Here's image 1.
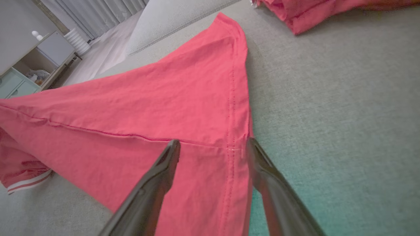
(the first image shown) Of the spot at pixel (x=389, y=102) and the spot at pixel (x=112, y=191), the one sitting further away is the spot at pixel (x=112, y=191).
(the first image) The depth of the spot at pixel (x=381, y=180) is 9.9 cm.
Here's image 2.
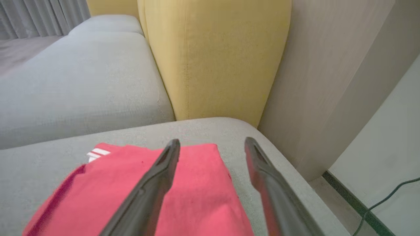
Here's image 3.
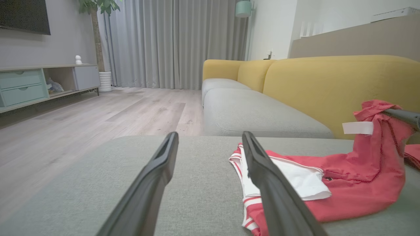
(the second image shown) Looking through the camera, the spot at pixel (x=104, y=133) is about 32.9 cm away.
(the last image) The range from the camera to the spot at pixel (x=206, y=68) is 281.1 cm.
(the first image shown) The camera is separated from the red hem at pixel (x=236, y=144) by 13.6 cm.
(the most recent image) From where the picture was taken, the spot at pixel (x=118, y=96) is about 264.4 cm away.
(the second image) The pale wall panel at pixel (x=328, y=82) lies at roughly 38.0 cm from the camera.
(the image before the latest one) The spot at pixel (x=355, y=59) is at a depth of 31.8 cm.
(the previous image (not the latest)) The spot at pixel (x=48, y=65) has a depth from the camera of 58.4 cm.
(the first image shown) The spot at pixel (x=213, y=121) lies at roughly 15.5 cm from the camera.
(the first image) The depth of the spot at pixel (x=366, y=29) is 15.7 cm.
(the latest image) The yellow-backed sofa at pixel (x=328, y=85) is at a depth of 80.3 cm.
